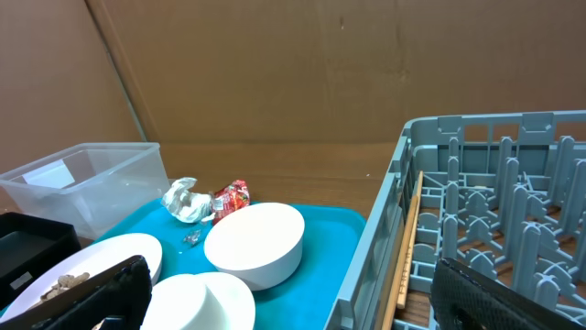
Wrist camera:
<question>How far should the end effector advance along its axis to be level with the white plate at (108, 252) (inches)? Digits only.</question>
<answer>10.6</answer>
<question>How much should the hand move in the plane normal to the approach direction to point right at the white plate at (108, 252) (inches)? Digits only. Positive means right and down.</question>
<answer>[-10.7, 9.1]</answer>
